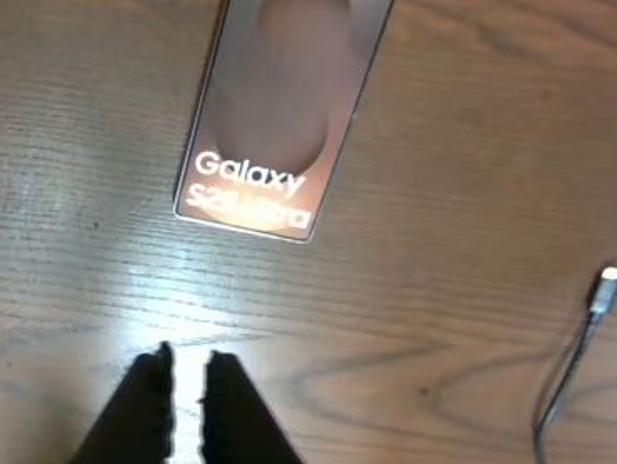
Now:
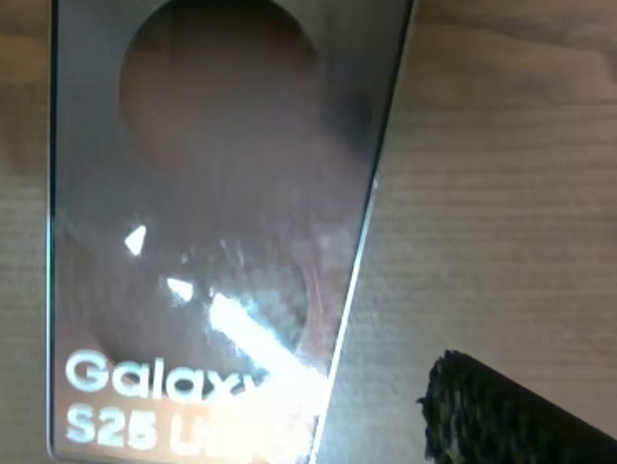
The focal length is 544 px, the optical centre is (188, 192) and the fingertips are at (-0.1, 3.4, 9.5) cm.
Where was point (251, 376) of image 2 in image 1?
[292, 174]
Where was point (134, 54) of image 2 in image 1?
out of view
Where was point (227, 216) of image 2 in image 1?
[297, 85]
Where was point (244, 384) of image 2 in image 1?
[287, 178]
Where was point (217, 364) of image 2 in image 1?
[276, 166]
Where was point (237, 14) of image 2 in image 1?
out of view
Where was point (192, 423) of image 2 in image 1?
[256, 199]
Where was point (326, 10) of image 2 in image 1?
out of view
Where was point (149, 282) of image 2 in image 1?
[252, 115]
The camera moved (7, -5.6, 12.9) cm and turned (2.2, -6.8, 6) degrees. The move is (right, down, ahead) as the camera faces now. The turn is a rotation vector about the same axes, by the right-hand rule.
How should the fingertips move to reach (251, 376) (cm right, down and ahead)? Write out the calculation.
Same point in image 1: (292, 174)
Lens distortion: small
Corrected for the turn = (292, 174) rotated by (-2.2, 6.8, -6) degrees = (359, 180)
Shift in y = 180 − 376 = -196 px
Pixels from centre = 180 − 192 = -12 px
Depth = (focal length × move down − pixels from centre × move ahead) / shift = (544 × (-5.6) − (-12) × 12.9) / (-196) = (-3046.4 − (-154.8)) / (-196) = -2891.6 / (-196) = 14.8 cm
Right of the camera = (x − centre x) × depth / focal length = (251 − 188) × 14.8 / 544 = 1.7 cm
Down from the camera = (y − centre y) × depth / focal length = (376 − 192) × 14.8 / 544 = 5.0 cm
From the fingertips = (right, down, depth) − fingertips = (1.7, 5.0, 14.8) − (-0.1, 3.4, 9.5) = (1.8, 1.6, 5.3) cm
Between the fingers? no
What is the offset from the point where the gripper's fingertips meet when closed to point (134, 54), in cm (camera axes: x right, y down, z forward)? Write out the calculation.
Same point in image 1: out of view, so can't triangulate
Depth by eye ≈ 11.9 cm
Right of the camera = (x − centre x) × depth / focal length = (134 − 188) × 11.9 / 544 = -1.2 cm
Down from the camera = (y − centre y) × depth / focal length = (54 − 192) × 11.9 / 544 = -3.0 cm
From the fingertips = (right, down, depth) − fingertips = (-1.2, -3.0, 11.9) − (-0.1, 3.4, 9.5) = (-1.1, -6.4, 2.4) cm
Between the fingers? no
